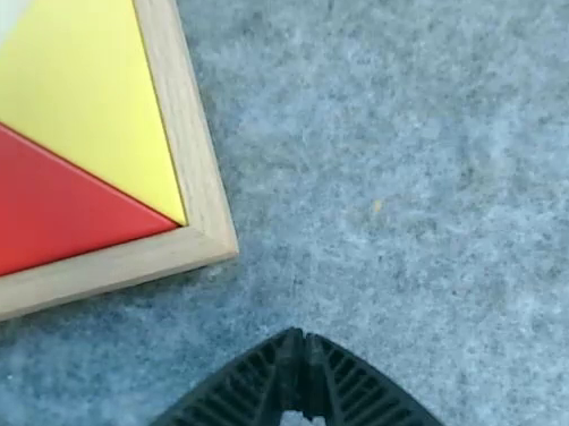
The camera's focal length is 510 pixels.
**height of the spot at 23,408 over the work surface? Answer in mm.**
0

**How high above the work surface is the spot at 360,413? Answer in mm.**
40

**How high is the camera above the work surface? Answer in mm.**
139

